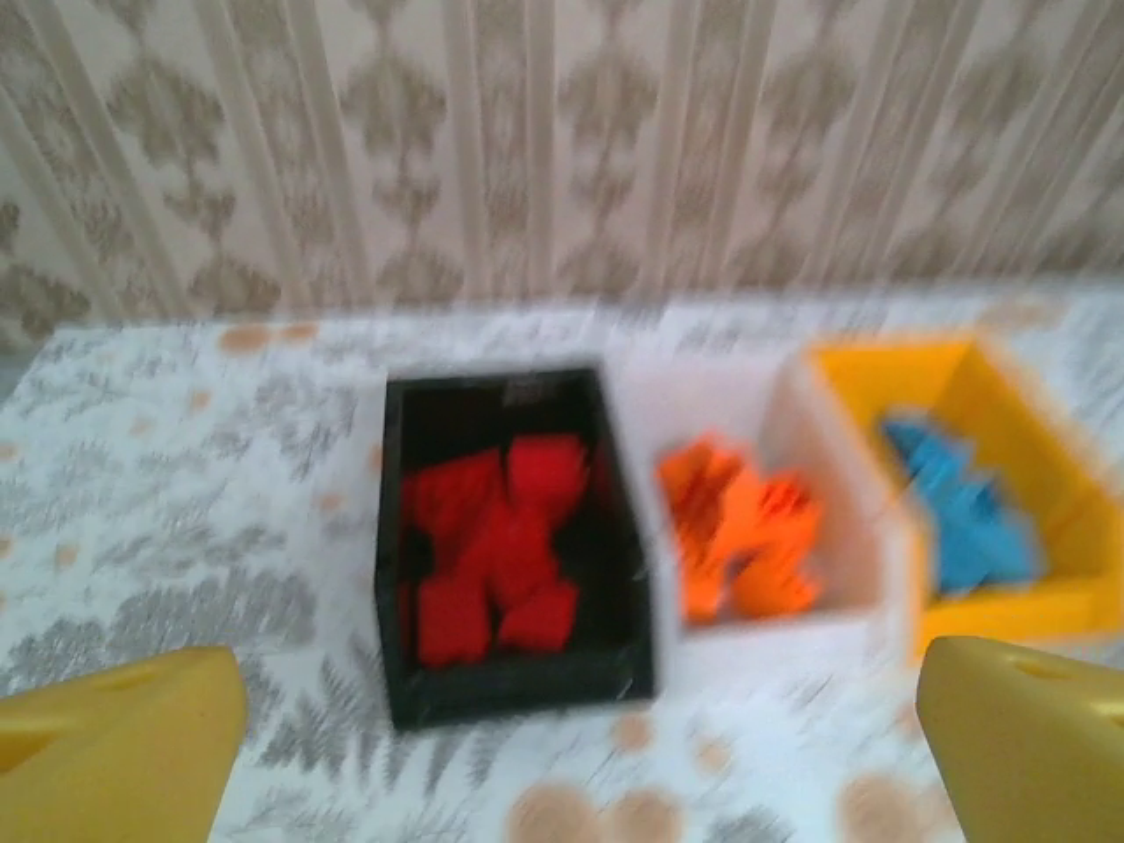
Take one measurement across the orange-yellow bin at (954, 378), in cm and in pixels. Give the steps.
True size ≈ 17.6 cm
Endpoints: (931, 341), (1039, 640)
Apparent size = √((1039 − 931)² + (640 − 341)²) = 318 px
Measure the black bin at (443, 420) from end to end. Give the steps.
True size ≈ 17.6 cm
Endpoints: (485, 375), (528, 710)
Apparent size = √((528 − 485)² + (710 − 375)²) = 338 px
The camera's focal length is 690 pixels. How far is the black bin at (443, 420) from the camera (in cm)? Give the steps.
Distance from the camera = focal length × true size / apparent size = 690 × 17.6 / 338 = 35.9 cm
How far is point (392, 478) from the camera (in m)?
0.33
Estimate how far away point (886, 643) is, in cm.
31.5
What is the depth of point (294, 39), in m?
0.41
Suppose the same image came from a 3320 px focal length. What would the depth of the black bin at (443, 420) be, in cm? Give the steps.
Distance from the camera = focal length × true size / apparent size = 3320 × 17.6 / 338 = 172.9 cm
